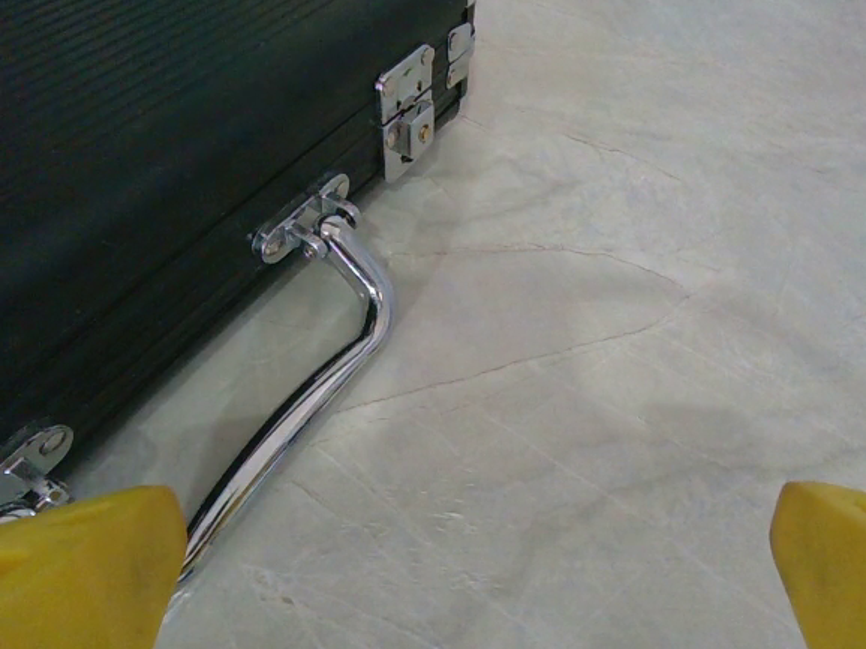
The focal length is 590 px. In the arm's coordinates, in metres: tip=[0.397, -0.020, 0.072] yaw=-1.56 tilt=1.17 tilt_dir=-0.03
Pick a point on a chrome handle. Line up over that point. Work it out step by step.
Chrome handle: pixel (310, 400)
Going straight down, the gripper lands at: (454, 604)
Offset right in the picture ≈ -0.040 m
Offset up in the picture ≈ 0.046 m
Picture right, in the arm's axes = (cos(yaw), sin(yaw)) = (cos(-1.56), sin(-1.56)) = (0.011, -1.000)
Picture up, in the arm's axes = (-sin(yaw), cos(yaw)) = (1.000, 0.011)
Move = offset right × picture right + offset up × picture up = -0.040 × (0.011, -1.000) + 0.046 × (1.000, 0.011) = (0.046, 0.041) m
Target = tip + move = (0.397, -0.020) + (0.046, 0.041) = (0.443, 0.021) m
Length of the move = √(0.046² + 0.041²) = 0.062 m
Lined up to begin with (within 0.02 m)? 0.062 ≥ 0.02, so no
